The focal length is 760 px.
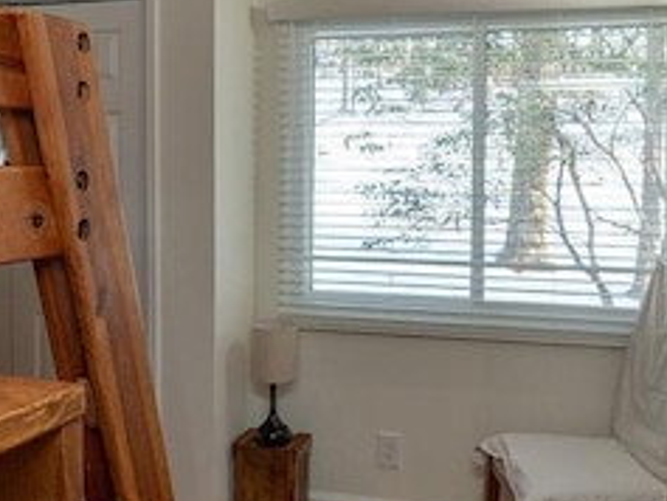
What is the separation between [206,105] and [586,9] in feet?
4.42

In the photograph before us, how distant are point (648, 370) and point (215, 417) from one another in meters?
1.46

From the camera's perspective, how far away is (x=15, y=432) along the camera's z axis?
0.66 m

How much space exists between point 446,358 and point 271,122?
111 centimetres

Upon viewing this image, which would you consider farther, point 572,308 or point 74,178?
point 572,308

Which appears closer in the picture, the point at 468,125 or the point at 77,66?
the point at 77,66

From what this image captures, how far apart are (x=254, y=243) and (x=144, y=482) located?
6.42 feet

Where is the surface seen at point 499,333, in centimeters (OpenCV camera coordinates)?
(60, 29, 271)

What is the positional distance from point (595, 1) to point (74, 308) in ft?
7.06

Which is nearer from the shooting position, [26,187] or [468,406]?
[26,187]

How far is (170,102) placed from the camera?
2.65 m

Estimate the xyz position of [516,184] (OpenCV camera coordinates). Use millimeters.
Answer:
(655, -242, 2652)

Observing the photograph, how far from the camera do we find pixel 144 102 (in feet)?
8.82

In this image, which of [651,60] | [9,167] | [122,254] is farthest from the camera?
[651,60]

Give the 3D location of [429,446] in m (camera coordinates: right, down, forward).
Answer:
(0.36, 0.71, 2.84)

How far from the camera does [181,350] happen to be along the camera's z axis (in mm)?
2715

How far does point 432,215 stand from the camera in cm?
277

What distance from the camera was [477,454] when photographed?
279cm

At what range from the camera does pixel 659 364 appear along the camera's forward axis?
231 cm

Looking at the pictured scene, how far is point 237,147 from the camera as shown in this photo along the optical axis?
9.17 feet

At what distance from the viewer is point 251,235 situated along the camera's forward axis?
116 inches

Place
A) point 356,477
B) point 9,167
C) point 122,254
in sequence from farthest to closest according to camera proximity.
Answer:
point 356,477 > point 122,254 > point 9,167

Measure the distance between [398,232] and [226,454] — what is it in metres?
1.02
